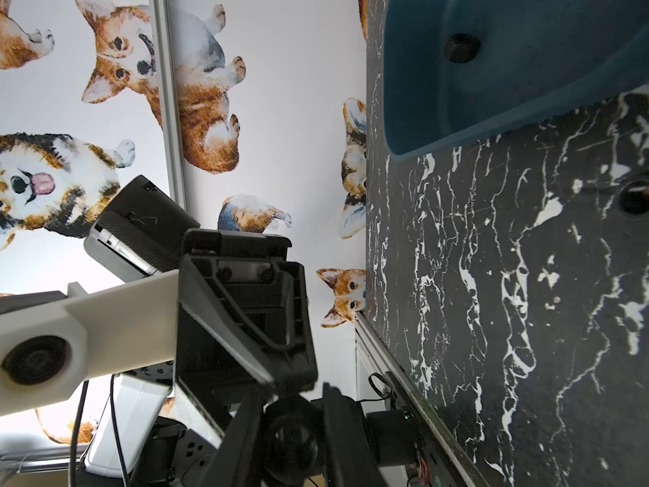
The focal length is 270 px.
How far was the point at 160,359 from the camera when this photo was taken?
150 mm

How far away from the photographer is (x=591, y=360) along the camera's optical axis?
18.4 centimetres

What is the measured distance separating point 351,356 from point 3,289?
86.8 cm

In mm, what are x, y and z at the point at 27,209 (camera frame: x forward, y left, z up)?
(548, 681, 74)

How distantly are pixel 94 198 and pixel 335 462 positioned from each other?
0.745 m

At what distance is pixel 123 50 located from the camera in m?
0.538

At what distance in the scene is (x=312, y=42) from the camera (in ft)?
1.985

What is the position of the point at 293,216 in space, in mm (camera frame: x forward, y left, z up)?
(650, 78, 60)

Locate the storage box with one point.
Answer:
[548,105]

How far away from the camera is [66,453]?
2.123 feet

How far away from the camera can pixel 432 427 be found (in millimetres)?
357

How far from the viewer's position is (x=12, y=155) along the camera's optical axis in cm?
52.8

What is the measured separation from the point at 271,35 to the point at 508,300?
0.640 meters

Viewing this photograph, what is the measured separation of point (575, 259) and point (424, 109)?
191mm

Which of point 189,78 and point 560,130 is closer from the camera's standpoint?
point 560,130

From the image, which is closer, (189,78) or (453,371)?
(453,371)

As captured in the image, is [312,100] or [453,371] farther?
[312,100]

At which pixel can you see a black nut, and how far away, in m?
(289, 438), 0.084 m

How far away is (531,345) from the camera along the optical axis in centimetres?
22.3
